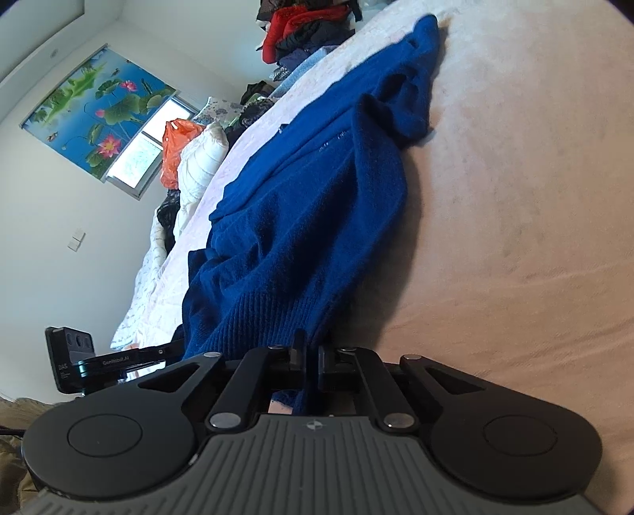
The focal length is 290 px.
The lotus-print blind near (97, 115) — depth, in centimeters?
From where the picture was taken, the lotus-print blind near (97, 115) is about 193.0 cm away.
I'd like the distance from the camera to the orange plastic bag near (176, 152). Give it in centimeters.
The distance between the lens and the orange plastic bag near (176, 152) is 125.1 cm.
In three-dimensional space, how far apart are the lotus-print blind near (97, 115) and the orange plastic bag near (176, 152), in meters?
The segment joining the lotus-print blind near (97, 115) and the orange plastic bag near (176, 152) has a length of 1.720 m.
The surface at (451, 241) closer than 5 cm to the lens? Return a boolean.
false
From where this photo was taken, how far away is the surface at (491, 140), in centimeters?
From the viewpoint of this photo, the surface at (491, 140) is 13.5 cm away.
